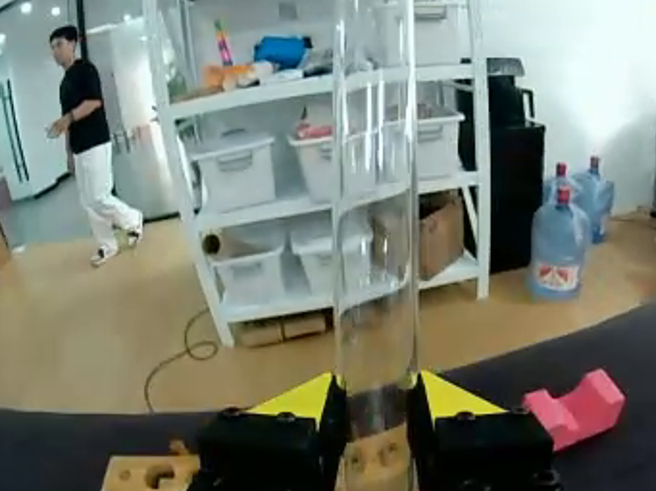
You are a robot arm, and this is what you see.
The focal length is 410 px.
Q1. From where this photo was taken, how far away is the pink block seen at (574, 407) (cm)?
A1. 27.7 cm

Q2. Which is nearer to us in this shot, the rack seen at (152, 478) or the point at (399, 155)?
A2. the point at (399, 155)

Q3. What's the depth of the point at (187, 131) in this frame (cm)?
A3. 175.7 cm

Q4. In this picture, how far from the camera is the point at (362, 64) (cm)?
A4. 9.5 cm

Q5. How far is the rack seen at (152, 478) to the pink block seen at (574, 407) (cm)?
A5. 32.7 cm

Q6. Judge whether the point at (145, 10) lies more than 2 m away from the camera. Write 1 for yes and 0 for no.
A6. 0

